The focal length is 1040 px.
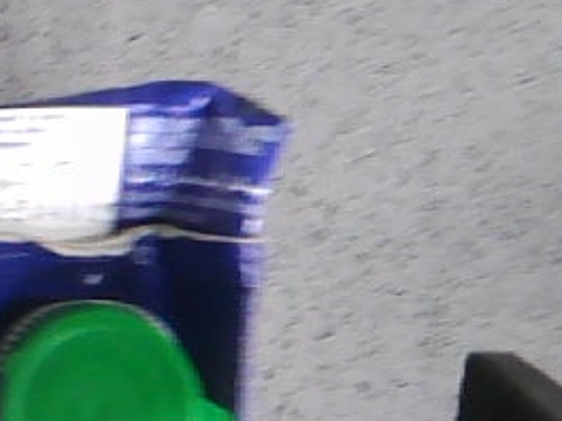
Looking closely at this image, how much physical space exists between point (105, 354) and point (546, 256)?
0.271 m

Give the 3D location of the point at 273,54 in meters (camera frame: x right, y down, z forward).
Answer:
(-0.003, -0.061, 0.403)

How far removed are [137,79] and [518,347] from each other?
0.562 feet

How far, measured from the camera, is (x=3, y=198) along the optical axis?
0.566 ft

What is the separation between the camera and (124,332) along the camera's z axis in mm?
164

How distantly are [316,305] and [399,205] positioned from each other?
50 millimetres

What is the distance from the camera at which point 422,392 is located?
1.255ft

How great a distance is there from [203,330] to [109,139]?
3.6cm

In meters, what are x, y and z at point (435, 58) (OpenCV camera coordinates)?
(0.060, -0.060, 0.415)

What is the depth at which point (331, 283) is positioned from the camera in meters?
0.386

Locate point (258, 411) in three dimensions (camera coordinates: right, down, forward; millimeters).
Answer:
(-8, 70, 370)

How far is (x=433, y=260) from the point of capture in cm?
39.5

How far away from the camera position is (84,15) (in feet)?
1.289

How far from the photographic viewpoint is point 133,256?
178mm

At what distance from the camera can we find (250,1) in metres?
0.407

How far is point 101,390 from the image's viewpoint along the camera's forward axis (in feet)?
0.530

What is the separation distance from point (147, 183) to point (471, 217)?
0.242m

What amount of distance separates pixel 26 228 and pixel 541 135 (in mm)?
282
